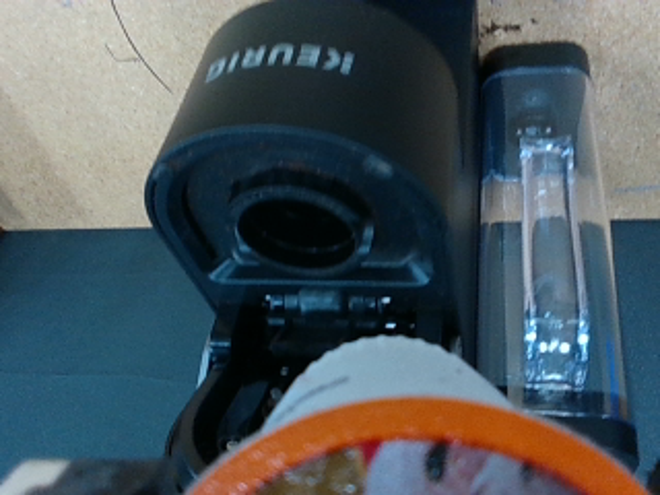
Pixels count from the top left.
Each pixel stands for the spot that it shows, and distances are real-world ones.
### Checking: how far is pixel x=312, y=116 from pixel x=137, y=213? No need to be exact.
approx. 0.57 m

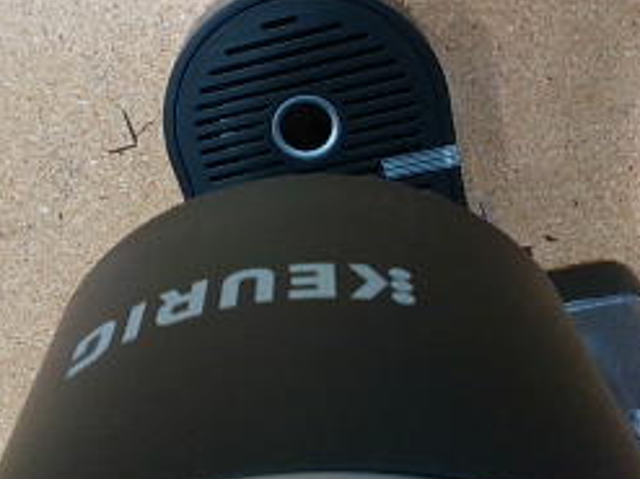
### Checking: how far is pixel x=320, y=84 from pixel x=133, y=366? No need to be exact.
approx. 0.22 m

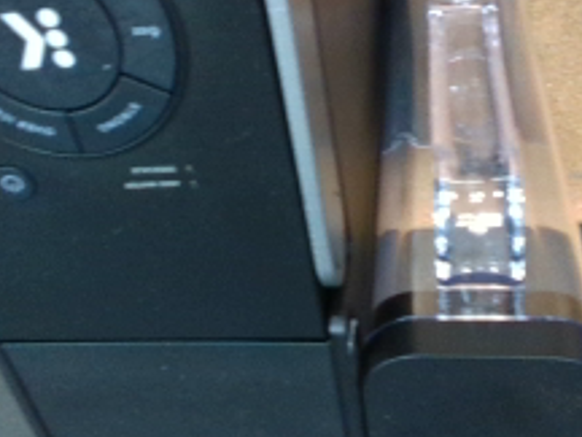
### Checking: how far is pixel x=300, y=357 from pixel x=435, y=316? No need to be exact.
approx. 0.04 m

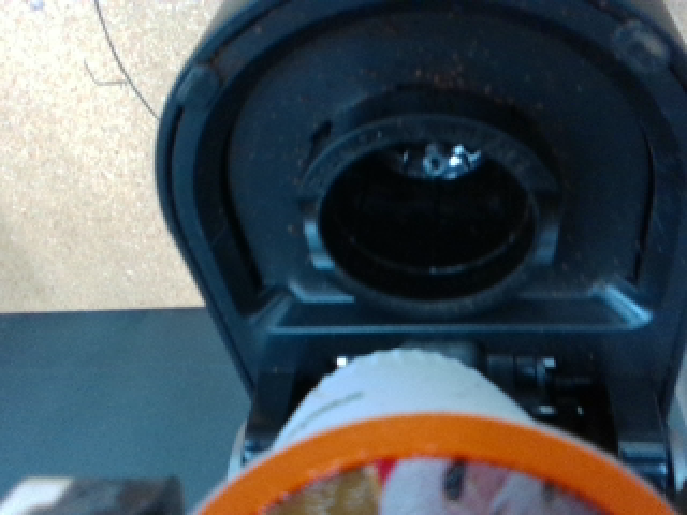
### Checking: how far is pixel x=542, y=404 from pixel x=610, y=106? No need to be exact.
approx. 0.08 m

